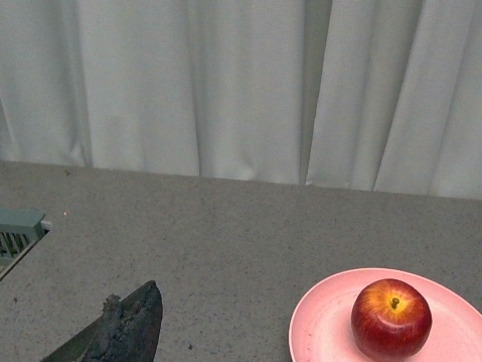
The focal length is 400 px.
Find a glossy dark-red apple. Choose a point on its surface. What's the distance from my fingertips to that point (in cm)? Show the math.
Where the fingertips would meet: at (329, 296), depth ~ 10.2 cm
Glossy dark-red apple: at (390, 312), depth ~ 38.8 cm
Forward = object depth - fingertip depth = 38.8 - 10.2 = 28.6 cm
Right of the fingertips ~ 8.9 cm
Down from the fingertips ~ 6.8 cm
Total distance = sqrt(forward**2 + right**2 + down**2) = sqrt(28.6**2 + 8.9**2 + 6.8**2) = 30.7 cm
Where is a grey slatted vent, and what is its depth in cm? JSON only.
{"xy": [1, 234], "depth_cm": 60.4}
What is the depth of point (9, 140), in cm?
75.2
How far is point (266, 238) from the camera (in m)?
0.60
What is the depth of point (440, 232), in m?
0.64
